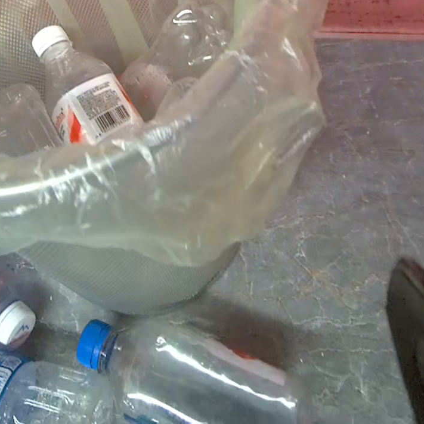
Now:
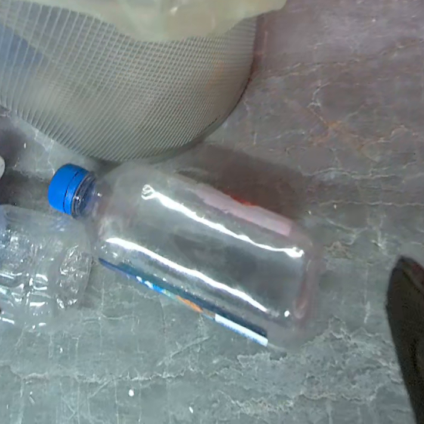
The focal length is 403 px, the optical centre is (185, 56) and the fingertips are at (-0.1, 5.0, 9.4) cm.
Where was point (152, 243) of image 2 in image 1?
[170, 398]
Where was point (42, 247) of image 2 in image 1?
[72, 403]
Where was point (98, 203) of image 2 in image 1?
[119, 357]
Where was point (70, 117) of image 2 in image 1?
[101, 284]
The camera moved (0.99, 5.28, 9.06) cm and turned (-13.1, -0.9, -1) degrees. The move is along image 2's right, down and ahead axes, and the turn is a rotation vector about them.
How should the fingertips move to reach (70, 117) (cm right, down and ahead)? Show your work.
In image 1: (101, 284)
Lens distortion: small, but non-square pixels can throw off triangulation
Depth by eye ~ 24.4 cm
Right of the camera ~ -7.0 cm
Down from the camera ~ 3.5 cm
Offset = (right, down, depth) - fingertips = (-7.0, 3.5, 24.4) - (-0.1, 5.0, 9.4) = (-6.9, -1.5, 15.0) cm
If I closed now, would that point be between the fingertips? no
